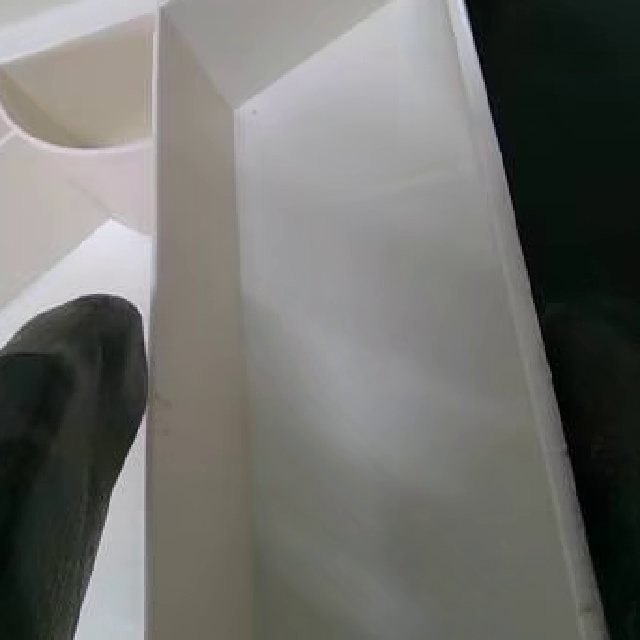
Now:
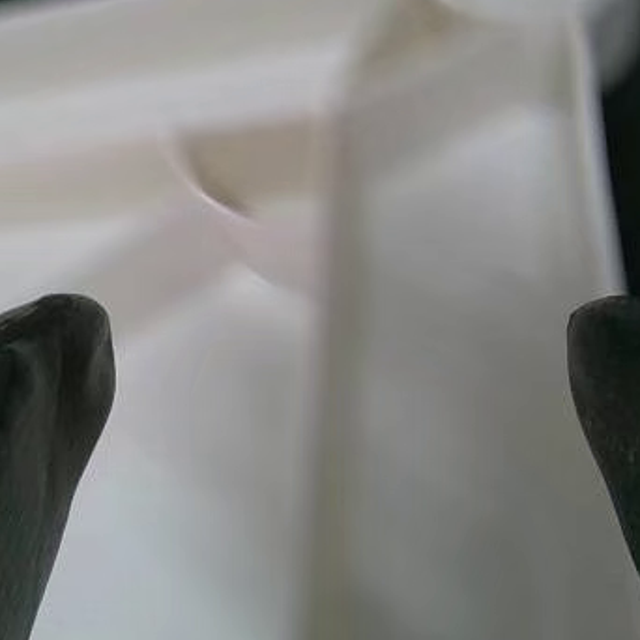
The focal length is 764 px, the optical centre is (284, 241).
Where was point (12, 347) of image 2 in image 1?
on the gripper
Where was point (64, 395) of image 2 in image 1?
on the gripper
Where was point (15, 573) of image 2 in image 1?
on the gripper
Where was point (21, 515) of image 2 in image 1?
on the gripper
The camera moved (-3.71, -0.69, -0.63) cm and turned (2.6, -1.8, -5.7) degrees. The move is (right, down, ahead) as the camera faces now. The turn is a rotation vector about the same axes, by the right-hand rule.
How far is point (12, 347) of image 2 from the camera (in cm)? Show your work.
In image 1: it moves with the camera, so can't triangulate
Depth by eye ≈ 7.7 cm
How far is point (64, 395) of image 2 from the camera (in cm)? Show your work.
In image 1: it moves with the camera, so can't triangulate
Depth by eye ≈ 8.4 cm
